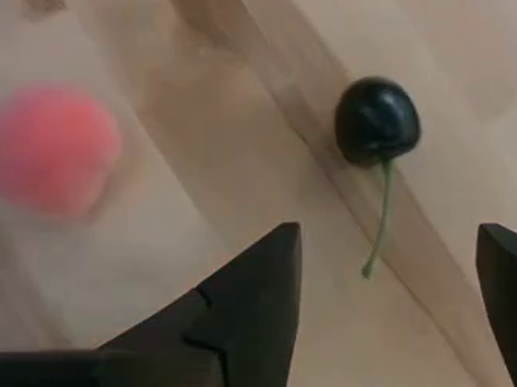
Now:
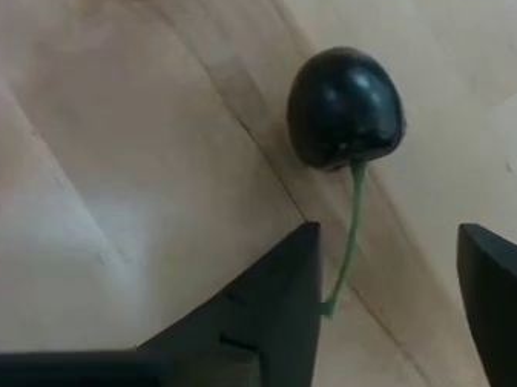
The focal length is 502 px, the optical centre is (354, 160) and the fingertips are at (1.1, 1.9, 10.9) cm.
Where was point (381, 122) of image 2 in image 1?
[403, 129]
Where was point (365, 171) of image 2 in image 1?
[392, 166]
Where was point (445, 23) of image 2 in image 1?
[450, 57]
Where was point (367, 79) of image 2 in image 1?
[393, 98]
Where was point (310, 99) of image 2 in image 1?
[351, 113]
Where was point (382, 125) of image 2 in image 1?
[404, 131]
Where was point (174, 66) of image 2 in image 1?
[249, 93]
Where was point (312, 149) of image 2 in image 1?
[353, 150]
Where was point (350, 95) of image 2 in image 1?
[381, 110]
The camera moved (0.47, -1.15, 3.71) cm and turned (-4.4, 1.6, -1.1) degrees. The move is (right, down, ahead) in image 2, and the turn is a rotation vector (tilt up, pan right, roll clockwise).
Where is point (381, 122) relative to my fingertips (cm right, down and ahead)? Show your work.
In image 1: (403, 129)
Lens distortion: small
Corrected for the turn = (403, 129) rotated by (4.4, -1.6, 1.1) degrees = (390, 91)
Shift in y = 91 - 122 = -31 px
Pixels from centre = 91 - 160 = -69 px
Depth = (focal length * move down - pixels from centre * move ahead) / shift = (502 * (-1.15) - (-69) * 3.71) / (-31) = (-577.3 - (-255.99)) / (-31) = -321.31 / (-31) = 10.4 cm
Right of the camera = (x - centre x) * depth / focal length = (381 - 354) * 10.4 / 502 = 0.6 cm
Down from the camera = (y - centre y) * depth / focal length = (122 - 160) * 10.4 / 502 = -0.8 cm
Offset = (right, down, depth) - fingertips = (0.6, -0.8, 10.4) - (1.1, 1.9, 10.9) = (-0.5, -2.7, -0.5) cm
Between the fingers? no
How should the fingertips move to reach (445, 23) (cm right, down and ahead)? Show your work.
In image 1: (450, 57)
Lens distortion: small
Corrected for the turn = (450, 57) rotated by (4.4, -1.6, 1.1) degrees = (440, 19)
Shift in x = 440 - 445 = -5 px, too small to triangulate
Depth by eye ≈ 12.7 cm
Right of the camera = (x - centre x) * depth / focal length = (445 - 354) * 12.7 / 502 = 2.3 cm
Down from the camera = (y - centre y) * depth / focal length = (23 - 160) * 12.7 / 502 = -3.5 cm
Offset = (right, down, depth) - fingertips = (2.3, -3.5, 12.7) - (1.1, 1.9, 10.9) = (1.2, -5.4, 1.8) cm
Between the fingers? no
